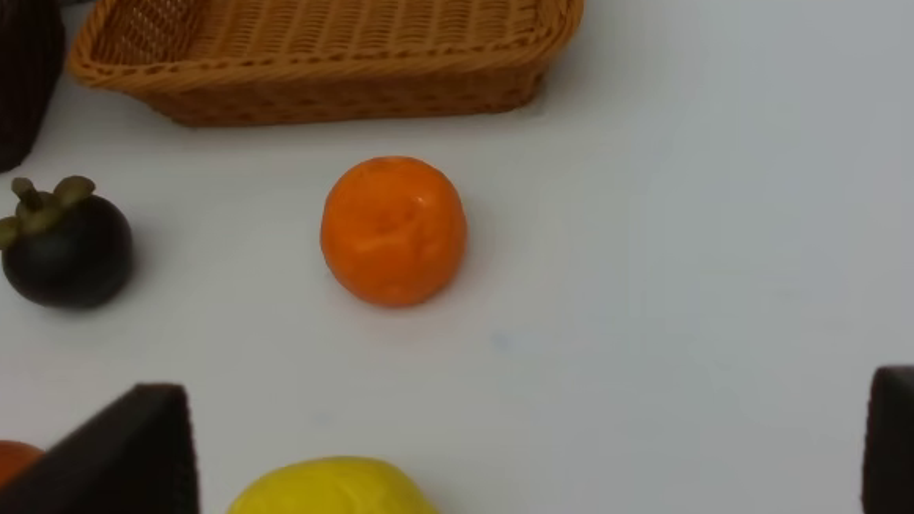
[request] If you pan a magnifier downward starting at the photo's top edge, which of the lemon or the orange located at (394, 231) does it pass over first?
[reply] The orange.
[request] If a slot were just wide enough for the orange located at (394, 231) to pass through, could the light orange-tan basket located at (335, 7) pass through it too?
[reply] No.
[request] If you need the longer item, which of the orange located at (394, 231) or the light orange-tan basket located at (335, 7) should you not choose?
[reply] The orange.
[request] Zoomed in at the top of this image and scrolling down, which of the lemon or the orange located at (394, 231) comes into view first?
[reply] The orange.
